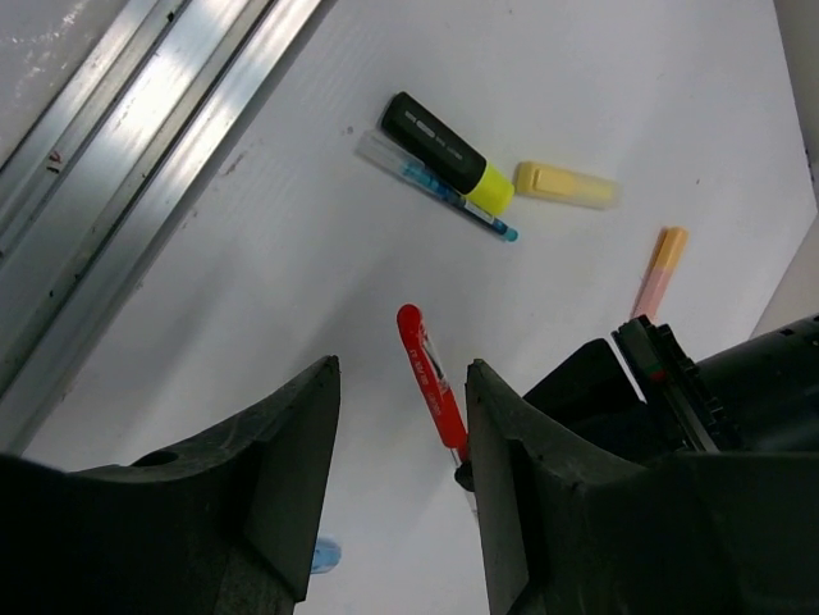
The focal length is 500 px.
<question>need width of the yellow-black highlighter near [407, 122]
Report lengths in millimeters.</question>
<answer>I'd say 26mm.</answer>
<question>Which sits in front relative to the camera, the blue pen near [374, 147] or the orange-pink pen near [675, 237]?</question>
<answer>I'd say the blue pen.</answer>
<question>What's the distance between the yellow-black highlighter near [407, 122] and the red pen near [444, 417]? Report lengths in millimeters.</question>
<answer>roughly 176mm</answer>
<question>Length of the straight line joining the orange-pink pen near [675, 237] and the blue pen near [374, 147]? Report lengths in millimeters.</question>
<answer>roughly 338mm</answer>
